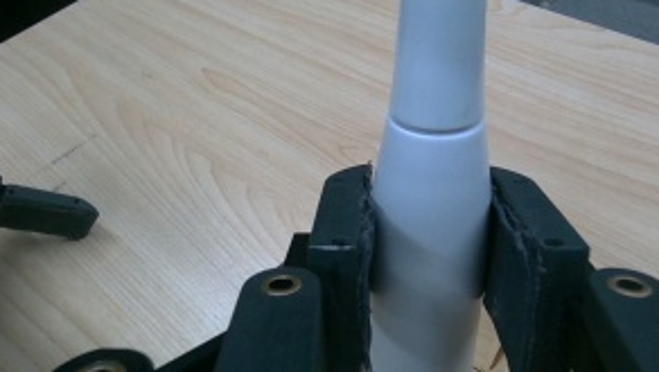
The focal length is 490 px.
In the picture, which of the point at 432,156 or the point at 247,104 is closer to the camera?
the point at 432,156

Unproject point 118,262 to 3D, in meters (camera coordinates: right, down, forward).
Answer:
(-0.103, 0.038, 0.256)

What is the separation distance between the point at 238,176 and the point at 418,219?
20.5 centimetres

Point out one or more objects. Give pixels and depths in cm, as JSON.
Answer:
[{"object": "white tapered stick", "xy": [432, 118], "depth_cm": 7.8}]

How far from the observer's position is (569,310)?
7.1cm

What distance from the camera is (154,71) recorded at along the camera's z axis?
1.144ft

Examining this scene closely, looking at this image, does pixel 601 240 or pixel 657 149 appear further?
pixel 657 149

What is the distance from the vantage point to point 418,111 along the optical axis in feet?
0.259

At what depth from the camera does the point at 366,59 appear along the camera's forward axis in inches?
12.85

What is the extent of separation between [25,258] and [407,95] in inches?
10.04

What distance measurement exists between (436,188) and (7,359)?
0.232 m

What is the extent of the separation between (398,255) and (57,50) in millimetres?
375

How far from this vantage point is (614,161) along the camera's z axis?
24.9cm

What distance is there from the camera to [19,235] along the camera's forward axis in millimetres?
276

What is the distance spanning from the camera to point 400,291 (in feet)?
0.301

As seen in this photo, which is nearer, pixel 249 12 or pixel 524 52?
pixel 524 52

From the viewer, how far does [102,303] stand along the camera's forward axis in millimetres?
243

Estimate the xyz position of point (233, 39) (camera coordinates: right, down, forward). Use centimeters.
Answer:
(-6.8, -10.6, 35.9)
